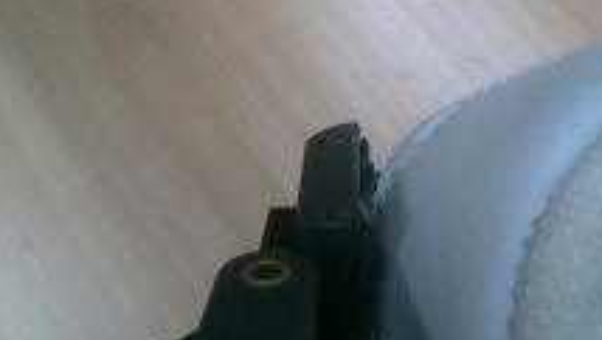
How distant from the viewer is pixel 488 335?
6.6 centimetres

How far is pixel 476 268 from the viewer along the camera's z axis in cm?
7.0

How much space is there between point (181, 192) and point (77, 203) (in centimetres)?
3.4

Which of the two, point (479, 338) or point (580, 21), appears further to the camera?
point (580, 21)

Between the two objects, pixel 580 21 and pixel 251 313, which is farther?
pixel 580 21

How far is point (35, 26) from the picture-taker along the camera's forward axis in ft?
0.707

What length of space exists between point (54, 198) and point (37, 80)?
4.1 centimetres

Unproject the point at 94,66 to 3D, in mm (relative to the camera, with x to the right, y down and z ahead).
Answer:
(-68, -35, 208)

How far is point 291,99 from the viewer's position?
0.631 feet

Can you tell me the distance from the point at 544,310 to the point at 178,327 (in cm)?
14.3

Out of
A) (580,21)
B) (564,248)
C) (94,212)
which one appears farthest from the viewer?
(94,212)

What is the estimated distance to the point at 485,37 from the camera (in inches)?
7.22

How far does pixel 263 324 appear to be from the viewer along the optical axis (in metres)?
0.066

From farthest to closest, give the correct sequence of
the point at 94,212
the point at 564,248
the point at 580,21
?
the point at 94,212
the point at 580,21
the point at 564,248

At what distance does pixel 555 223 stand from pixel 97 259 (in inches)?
6.34

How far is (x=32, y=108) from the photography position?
210 millimetres

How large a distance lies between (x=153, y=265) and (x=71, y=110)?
0.059 metres

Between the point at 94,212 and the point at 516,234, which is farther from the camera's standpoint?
the point at 94,212

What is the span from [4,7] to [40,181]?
0.065 metres

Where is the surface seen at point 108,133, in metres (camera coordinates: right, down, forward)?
(-0.061, -0.012, 0.203)

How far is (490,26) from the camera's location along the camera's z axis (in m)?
0.184

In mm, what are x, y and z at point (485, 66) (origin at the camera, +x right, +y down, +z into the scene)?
(57, -32, 182)

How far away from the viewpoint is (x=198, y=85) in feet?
0.654
